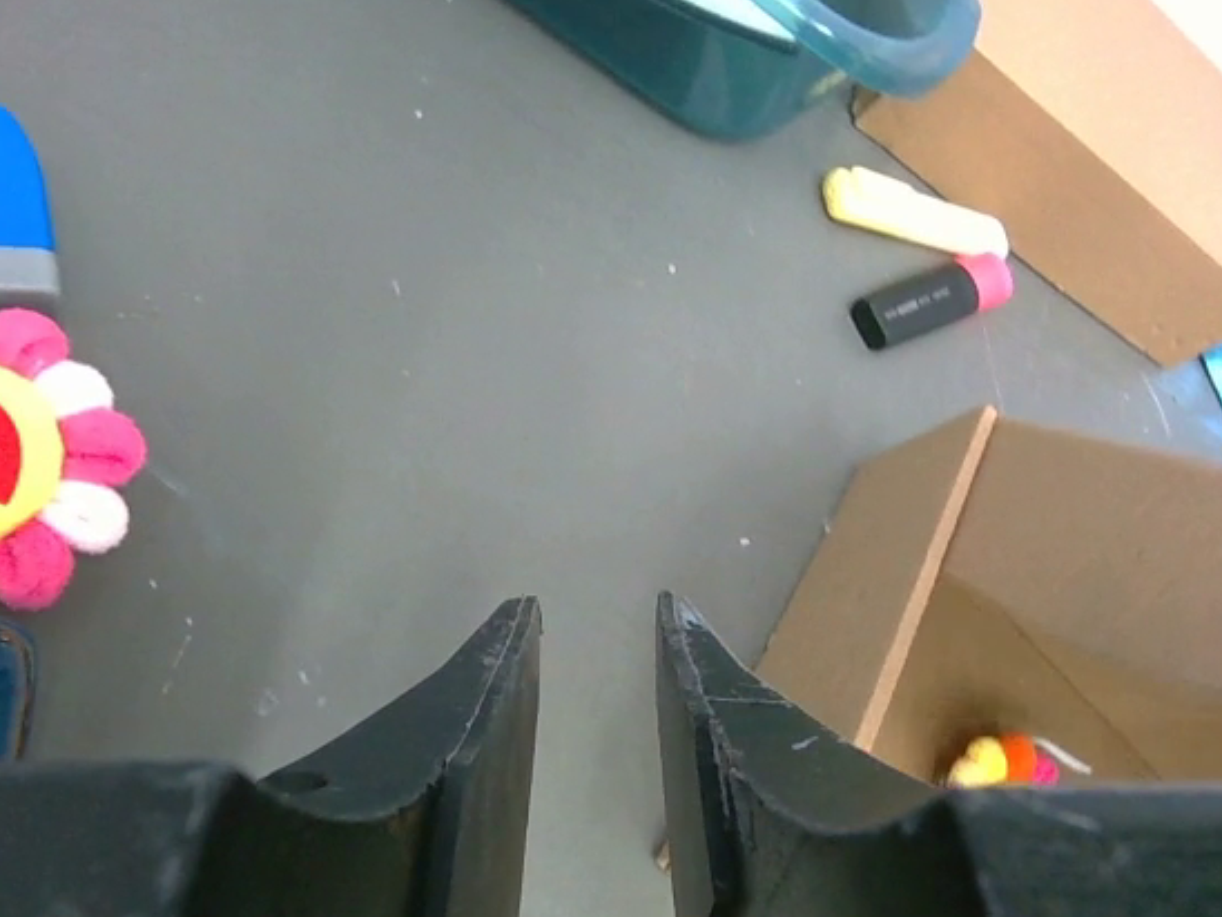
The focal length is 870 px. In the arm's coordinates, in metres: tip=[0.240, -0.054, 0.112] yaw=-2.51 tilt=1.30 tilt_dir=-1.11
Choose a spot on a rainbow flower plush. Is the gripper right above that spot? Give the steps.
Rainbow flower plush: pixel (1, 454)
Going straight down, the gripper lands at: (401, 700)
Offset right in the picture ≈ -0.098 m
Offset up in the picture ≈ 0.040 m
Picture right, in the arm's axes = (cos(yaw), sin(yaw)) = (cos(-2.51), sin(-2.51)) = (-0.807, -0.590)
Picture up, in the arm's axes = (-sin(yaw), cos(yaw)) = (0.590, -0.807)
Move = offset right · picture right + offset up · picture up = -0.098 · (-0.807, -0.590) + 0.040 · (0.590, -0.807) = (0.103, 0.026) m
New position = tip + move = (0.240, -0.054) + (0.103, 0.026) = (0.343, -0.028) m
Distance to move = √(0.103² + 0.026²) = 0.106 m
Lined up (within 0.02 m)? 0.106 ≥ 0.02, so no
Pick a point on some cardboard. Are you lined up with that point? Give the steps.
Cardboard: pixel (1084, 126)
Going straight down, the gripper lands at: (401, 700)
Offset right in the picture ≈ 0.284 m
Offset up in the picture ≈ 0.283 m
Picture right, in the arm's axes = (cos(yaw), sin(yaw)) = (cos(-2.51), sin(-2.51)) = (-0.807, -0.590)
Picture up, in the arm's axes = (-sin(yaw), cos(yaw)) = (0.590, -0.807)
Move = offset right · picture right + offset up · picture up = 0.284 · (-0.807, -0.590) + 0.283 · (0.590, -0.807) = (-0.062, -0.396) m
New position = tip + move = (0.240, -0.054) + (-0.062, -0.396) = (0.178, -0.450) m
Distance to move = √((-0.062)² + (-0.396)²) = 0.401 m
Lined up (within 0.02 m)? 0.401 ≥ 0.02, so no
